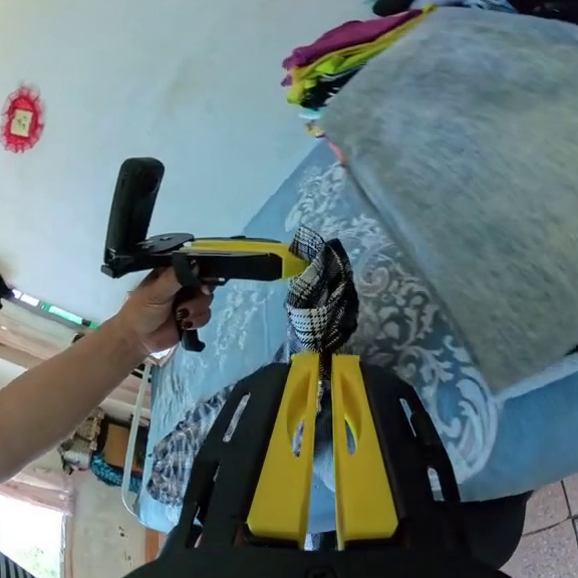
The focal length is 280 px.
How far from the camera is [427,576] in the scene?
29 millimetres

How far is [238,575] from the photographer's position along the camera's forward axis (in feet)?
0.111

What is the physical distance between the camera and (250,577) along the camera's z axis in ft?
0.110

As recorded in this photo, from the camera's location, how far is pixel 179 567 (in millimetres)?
35

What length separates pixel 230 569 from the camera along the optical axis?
0.035 meters
